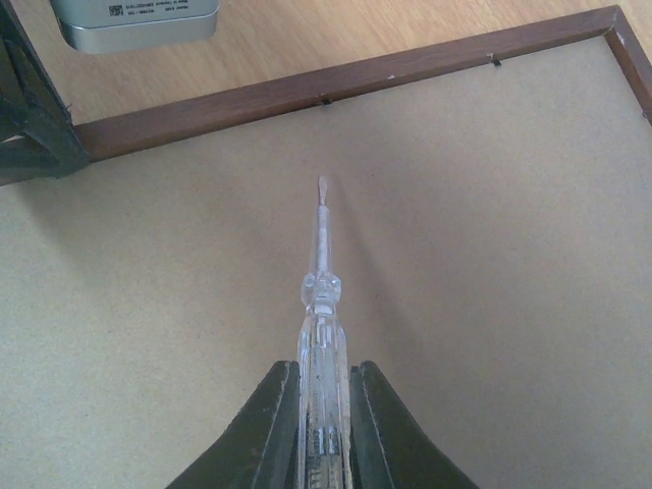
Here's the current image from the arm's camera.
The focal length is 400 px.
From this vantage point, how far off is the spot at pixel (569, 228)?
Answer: 24.0 cm
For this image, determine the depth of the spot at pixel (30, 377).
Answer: 16.5 cm
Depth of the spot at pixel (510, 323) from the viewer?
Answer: 21.7 cm
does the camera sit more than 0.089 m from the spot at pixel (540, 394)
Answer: Yes
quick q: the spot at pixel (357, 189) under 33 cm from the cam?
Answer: Yes
